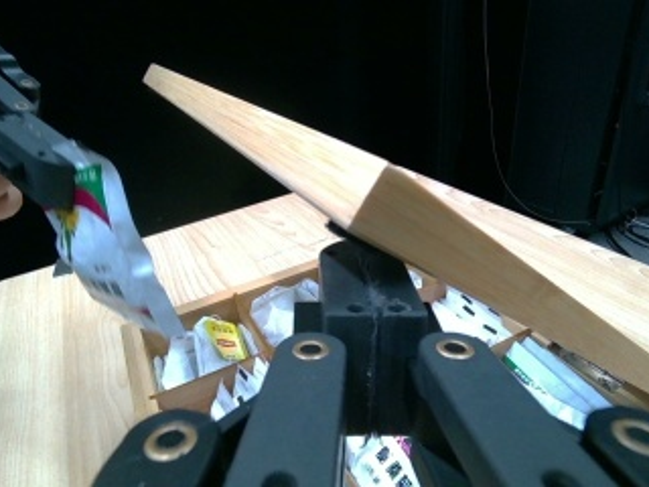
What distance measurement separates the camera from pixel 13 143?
0.546 feet

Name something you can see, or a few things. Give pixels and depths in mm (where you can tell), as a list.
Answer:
- sachet [108, 252]: 165 mm
- glass-paned wooden lid [499, 252]

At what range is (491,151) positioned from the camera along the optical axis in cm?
174.0

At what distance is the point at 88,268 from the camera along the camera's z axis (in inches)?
6.97

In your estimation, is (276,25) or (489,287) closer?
(489,287)

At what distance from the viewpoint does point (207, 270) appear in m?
0.493

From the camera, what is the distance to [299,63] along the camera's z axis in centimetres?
121.4

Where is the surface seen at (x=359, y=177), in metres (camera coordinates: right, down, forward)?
(0.006, -0.012, 0.079)

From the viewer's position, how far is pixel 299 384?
0.064m

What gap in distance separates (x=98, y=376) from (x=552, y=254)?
0.447 metres

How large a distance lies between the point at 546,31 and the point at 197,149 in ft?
4.125

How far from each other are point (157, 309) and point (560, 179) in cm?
181.6

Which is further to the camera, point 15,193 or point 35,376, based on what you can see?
point 35,376

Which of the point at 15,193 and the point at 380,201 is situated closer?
the point at 380,201

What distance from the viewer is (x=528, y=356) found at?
24.2 centimetres

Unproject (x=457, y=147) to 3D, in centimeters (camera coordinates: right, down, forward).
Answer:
(48.7, -35.4, 162.3)

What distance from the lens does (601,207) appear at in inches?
65.02

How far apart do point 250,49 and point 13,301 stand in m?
0.882
